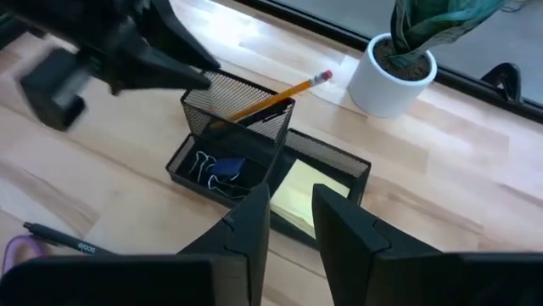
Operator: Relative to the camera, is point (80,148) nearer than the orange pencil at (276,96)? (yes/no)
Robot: no
